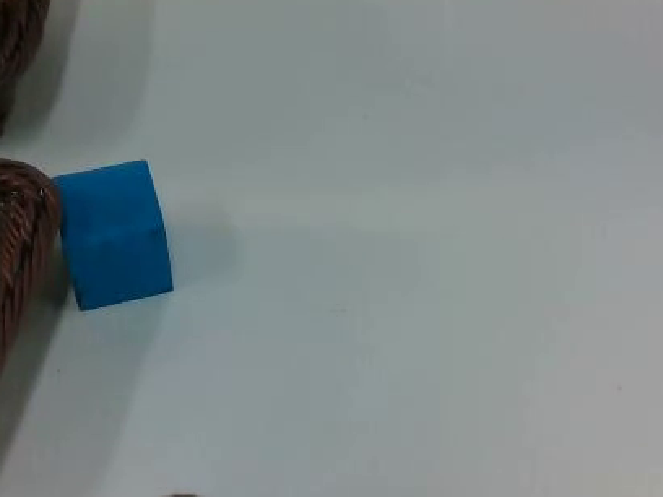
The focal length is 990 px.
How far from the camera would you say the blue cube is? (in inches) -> ~18.4 in
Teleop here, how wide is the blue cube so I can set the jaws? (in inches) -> ~1.9 in
